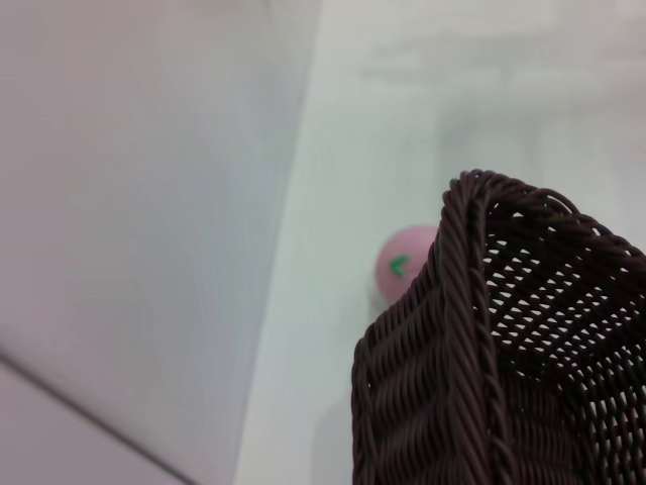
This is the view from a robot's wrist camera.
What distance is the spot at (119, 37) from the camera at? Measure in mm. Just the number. 325
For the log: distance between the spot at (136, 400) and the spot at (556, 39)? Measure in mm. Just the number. 485
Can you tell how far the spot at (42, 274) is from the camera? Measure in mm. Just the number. 263
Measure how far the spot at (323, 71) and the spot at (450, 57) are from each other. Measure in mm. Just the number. 127
